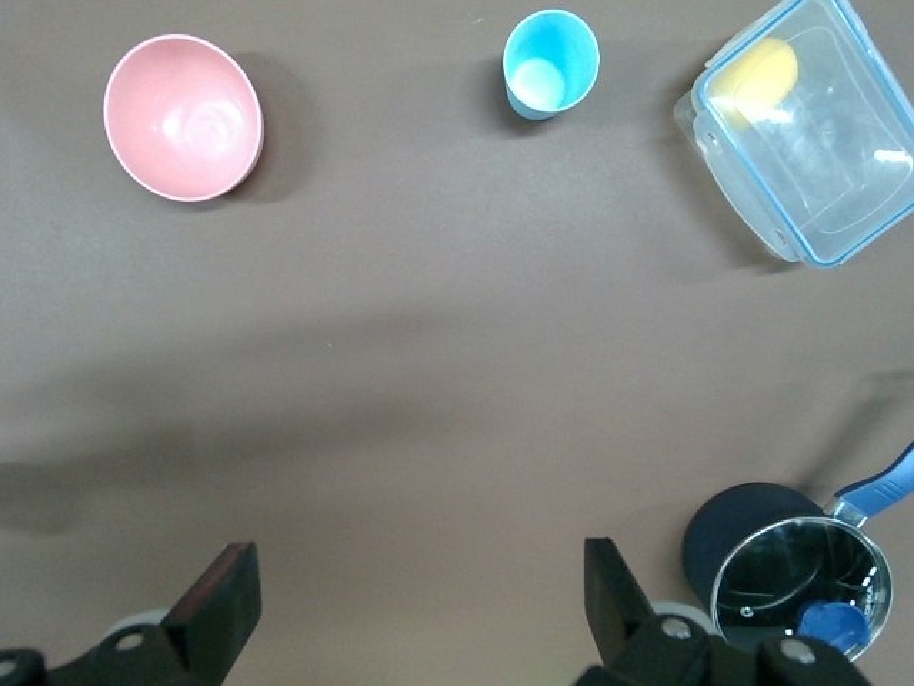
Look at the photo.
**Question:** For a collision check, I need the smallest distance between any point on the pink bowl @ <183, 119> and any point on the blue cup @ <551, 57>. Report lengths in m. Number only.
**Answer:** 0.211

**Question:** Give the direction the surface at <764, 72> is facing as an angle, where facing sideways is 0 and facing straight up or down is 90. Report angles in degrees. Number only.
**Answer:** 81

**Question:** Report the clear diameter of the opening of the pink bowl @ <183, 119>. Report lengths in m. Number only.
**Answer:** 0.126

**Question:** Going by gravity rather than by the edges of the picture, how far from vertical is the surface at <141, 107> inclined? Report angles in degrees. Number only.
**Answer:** 40

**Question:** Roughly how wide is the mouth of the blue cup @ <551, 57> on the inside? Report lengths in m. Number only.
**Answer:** 0.071

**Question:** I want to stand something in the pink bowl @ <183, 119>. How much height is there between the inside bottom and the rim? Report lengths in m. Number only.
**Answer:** 0.042

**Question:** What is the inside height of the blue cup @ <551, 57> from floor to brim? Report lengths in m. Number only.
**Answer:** 0.075

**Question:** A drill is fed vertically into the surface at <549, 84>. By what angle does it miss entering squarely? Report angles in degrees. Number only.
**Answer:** 4

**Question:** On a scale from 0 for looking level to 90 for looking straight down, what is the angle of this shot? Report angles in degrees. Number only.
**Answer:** 80

